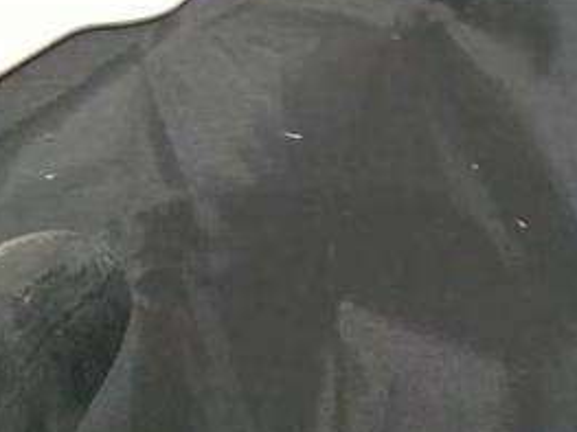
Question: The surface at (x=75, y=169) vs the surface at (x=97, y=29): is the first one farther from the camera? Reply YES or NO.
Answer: NO.

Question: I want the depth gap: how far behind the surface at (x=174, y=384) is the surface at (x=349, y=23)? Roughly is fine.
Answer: Approximately 13 centimeters.

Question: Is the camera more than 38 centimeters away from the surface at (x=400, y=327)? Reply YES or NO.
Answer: NO.

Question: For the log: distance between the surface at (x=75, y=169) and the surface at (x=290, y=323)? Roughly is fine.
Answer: Approximately 9 centimeters.

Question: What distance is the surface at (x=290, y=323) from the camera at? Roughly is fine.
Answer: Approximately 22 centimeters.

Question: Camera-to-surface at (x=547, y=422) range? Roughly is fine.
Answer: Approximately 19 centimeters.

